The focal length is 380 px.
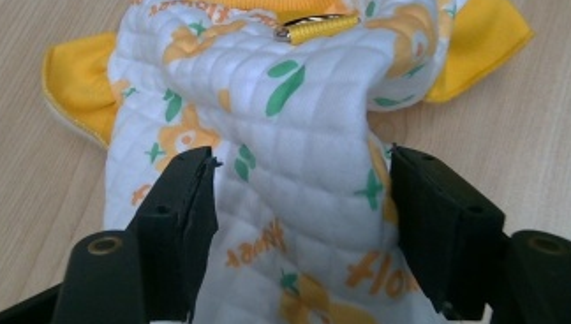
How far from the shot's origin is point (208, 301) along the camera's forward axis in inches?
3.83

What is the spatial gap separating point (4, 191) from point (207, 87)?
13.6cm

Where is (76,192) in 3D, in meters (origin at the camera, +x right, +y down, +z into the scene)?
(-0.098, 0.014, 0.173)

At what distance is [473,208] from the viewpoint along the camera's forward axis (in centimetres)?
7.2

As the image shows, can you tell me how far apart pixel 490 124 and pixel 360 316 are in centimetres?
14.0

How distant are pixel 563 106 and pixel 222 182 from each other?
6.79 inches

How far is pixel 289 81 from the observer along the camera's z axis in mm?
85

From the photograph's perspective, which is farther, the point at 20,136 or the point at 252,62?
the point at 20,136

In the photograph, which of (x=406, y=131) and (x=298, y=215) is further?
(x=406, y=131)

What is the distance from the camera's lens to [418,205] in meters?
0.083

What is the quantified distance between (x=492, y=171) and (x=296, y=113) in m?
0.137

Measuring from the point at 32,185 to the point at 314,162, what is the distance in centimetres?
15.7

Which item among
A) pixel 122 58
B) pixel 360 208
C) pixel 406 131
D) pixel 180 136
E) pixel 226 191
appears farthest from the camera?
pixel 406 131

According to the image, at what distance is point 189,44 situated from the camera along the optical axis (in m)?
0.122

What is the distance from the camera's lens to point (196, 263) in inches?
3.18

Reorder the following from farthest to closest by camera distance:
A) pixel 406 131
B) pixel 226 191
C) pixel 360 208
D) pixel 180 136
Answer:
1. pixel 406 131
2. pixel 180 136
3. pixel 226 191
4. pixel 360 208

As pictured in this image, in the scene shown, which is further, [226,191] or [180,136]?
[180,136]

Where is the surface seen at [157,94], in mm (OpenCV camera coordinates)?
(-50, -27, 147)

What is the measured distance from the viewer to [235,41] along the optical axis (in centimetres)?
10.8

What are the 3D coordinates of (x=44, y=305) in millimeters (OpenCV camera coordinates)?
(-41, 24, 63)

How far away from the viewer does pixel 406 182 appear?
3.49 inches

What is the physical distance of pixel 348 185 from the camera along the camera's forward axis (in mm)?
77

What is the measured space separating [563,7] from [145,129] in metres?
0.208
